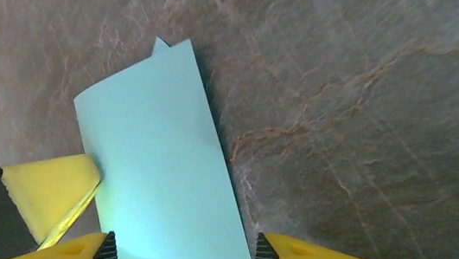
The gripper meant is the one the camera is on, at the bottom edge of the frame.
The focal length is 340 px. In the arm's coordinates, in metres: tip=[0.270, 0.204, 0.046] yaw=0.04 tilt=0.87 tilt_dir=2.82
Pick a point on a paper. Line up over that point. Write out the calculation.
Paper: at (156, 178)
Spot straight below the gripper: (254, 216)
Gap right in the picture ~ -0.043 m
Gap up in the picture ~ 0.004 m
Picture right, in the arm's axes = (cos(yaw), sin(yaw)) = (cos(0.04), sin(0.04)) = (0.999, 0.040)
Picture up, in the arm's axes = (-sin(yaw), cos(yaw)) = (-0.040, 0.999)
Move = gap right * picture right + gap up * picture up = -0.043 * (0.999, 0.040) + 0.004 * (-0.040, 0.999) = (-0.043, 0.002) m
Target = tip + move = (0.270, 0.204) + (-0.043, 0.002) = (0.227, 0.206) m
Length of the move = sqrt((-0.043)**2 + 0.002**2) = 0.043 m
Lined up before the move (within 0.02 m)? 0.043 >= 0.02, so no
